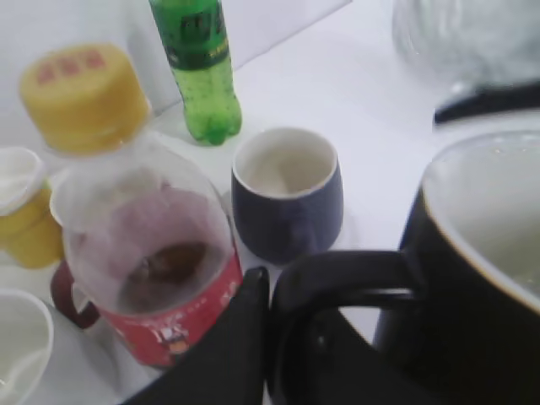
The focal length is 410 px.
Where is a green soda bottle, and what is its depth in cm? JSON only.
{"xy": [191, 29], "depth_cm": 34.8}
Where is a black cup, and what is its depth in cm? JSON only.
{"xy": [456, 294], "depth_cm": 7.7}
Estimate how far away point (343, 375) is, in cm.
6.8
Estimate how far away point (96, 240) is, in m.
0.145
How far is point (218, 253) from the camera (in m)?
0.158
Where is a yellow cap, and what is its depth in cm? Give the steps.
Location: (81, 93)
Edges: (34, 122), (136, 78)
Apparent size = sqrt((136 - 34)^2 + (122 - 78)^2) = 111 px
Physical size: about 3.0 cm
Depth = focal length * physical size / apparent size = 410 * 3.0 / 111 = 11.1 cm
